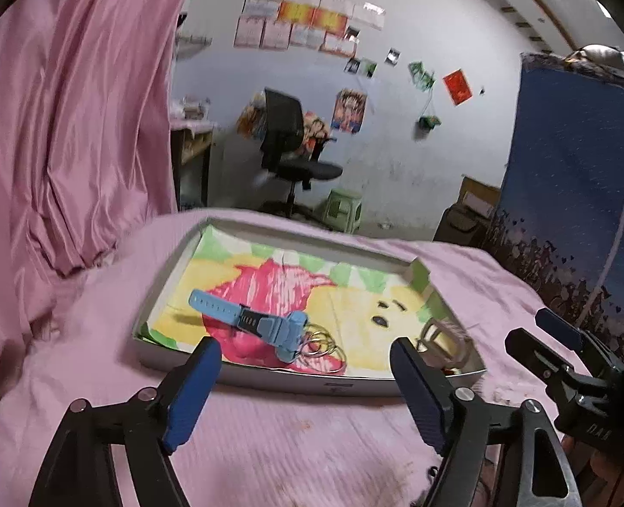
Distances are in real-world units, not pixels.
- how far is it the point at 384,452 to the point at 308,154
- 207.7 cm
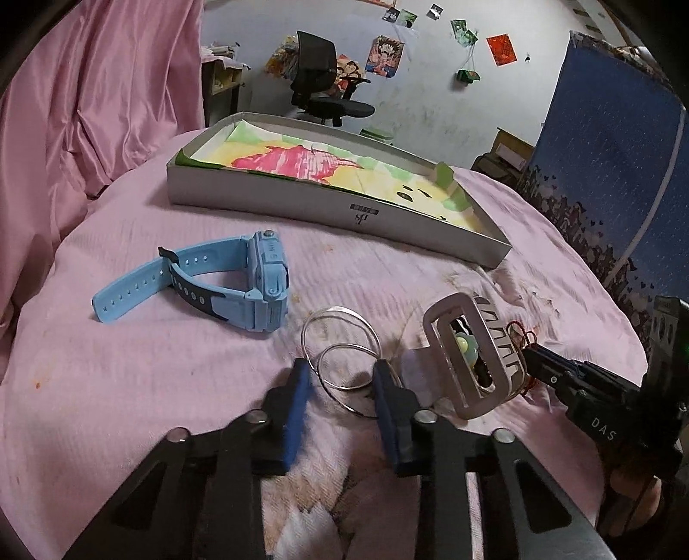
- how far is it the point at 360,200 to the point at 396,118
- 222.3 cm
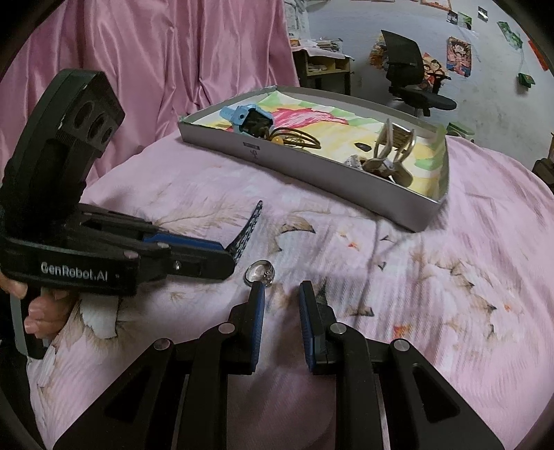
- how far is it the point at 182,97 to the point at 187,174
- 74.4 cm
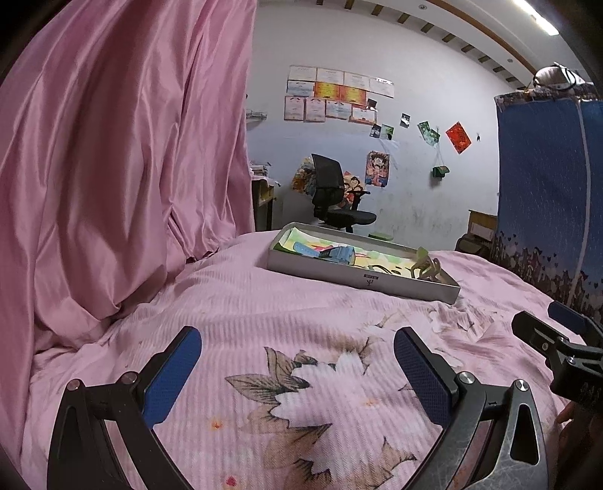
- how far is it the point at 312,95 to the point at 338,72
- 44.2 cm
